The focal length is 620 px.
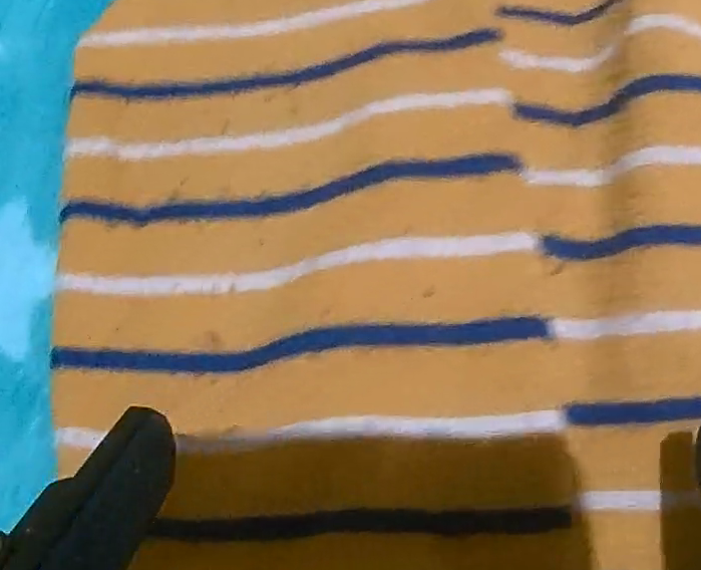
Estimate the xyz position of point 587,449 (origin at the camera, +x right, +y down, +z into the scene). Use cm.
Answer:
(5.1, 3.7, 12.4)

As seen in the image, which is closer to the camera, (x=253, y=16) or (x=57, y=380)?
(x=57, y=380)

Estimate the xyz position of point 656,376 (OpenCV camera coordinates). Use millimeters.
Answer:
(67, 22, 124)

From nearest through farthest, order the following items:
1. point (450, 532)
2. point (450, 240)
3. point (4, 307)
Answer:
point (450, 532) → point (450, 240) → point (4, 307)

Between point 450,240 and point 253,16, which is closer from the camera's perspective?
point 450,240

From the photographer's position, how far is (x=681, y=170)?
0.432 feet

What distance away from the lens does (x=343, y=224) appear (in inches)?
5.89

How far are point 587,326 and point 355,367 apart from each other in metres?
0.054

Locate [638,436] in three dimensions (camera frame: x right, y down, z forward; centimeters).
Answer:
(6.1, 3.4, 12.1)

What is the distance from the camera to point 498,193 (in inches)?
5.68

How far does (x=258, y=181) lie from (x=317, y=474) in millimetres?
78

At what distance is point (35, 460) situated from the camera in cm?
15.1

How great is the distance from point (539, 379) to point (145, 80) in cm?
14.4

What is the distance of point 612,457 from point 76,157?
166mm

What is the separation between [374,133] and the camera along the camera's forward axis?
0.512 feet

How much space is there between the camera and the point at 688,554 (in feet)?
0.350

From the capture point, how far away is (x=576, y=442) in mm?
126

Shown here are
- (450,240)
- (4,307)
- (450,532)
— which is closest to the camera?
(450,532)

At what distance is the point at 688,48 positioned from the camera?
0.138 m

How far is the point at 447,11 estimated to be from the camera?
0.163 m

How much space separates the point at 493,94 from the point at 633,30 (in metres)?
0.044

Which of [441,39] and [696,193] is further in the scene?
[441,39]
